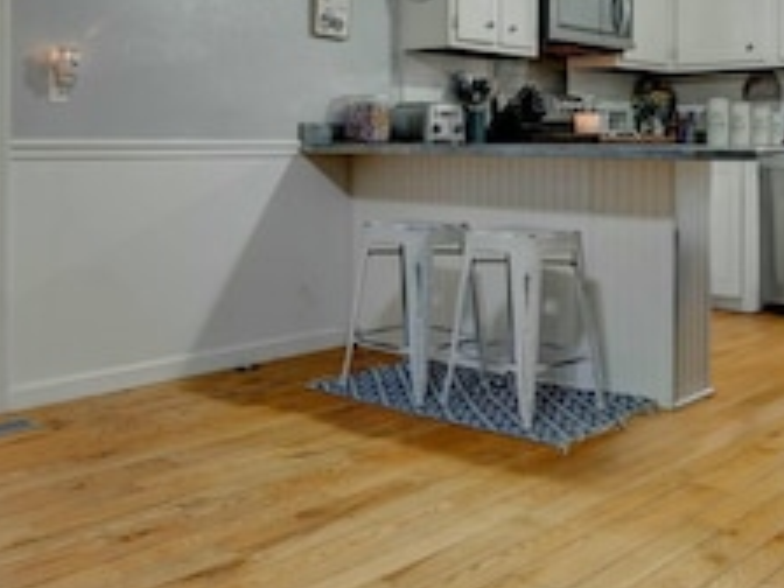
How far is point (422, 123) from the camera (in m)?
4.281
